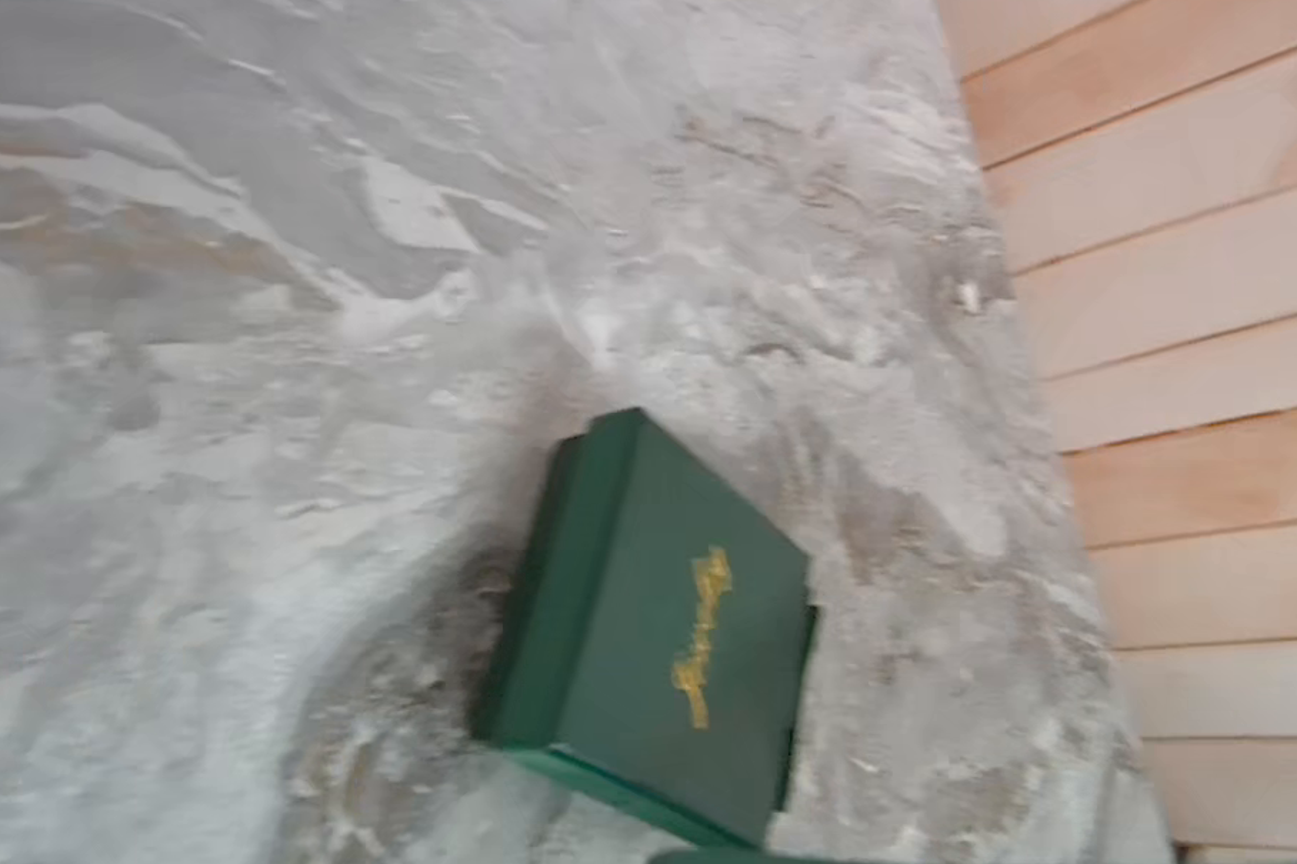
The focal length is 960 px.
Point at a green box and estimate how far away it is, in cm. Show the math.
Pixel: (652, 654)
Edges: (614, 805), (715, 475)
Span in the image = sqrt((715 - 614)^2 + (805 - 475)^2) = 345 px
Physical span: about 8.2 cm
Depth = focal length * physical span / span in the image = 960 * 8.2 / 345 = 22.8 cm
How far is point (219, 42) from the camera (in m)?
0.21
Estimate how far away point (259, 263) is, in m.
0.21
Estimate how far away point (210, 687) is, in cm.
19.0
